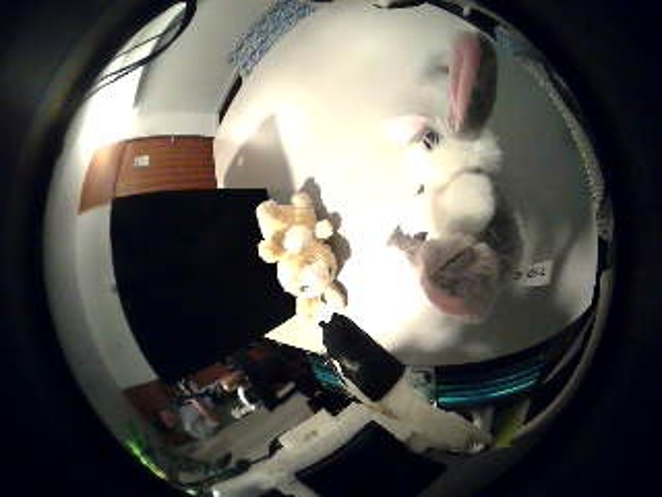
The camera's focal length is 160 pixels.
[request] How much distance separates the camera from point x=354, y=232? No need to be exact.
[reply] Somewhere near 20 centimetres.
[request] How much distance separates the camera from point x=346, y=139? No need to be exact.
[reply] Somewhere near 18 centimetres.
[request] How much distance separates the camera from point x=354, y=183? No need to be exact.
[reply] Somewhere near 19 centimetres.
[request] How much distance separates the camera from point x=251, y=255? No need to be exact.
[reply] Somewhere near 26 centimetres.
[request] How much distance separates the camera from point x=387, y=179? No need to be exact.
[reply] Somewhere near 16 centimetres.
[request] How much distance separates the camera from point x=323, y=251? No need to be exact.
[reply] Somewhere near 20 centimetres.
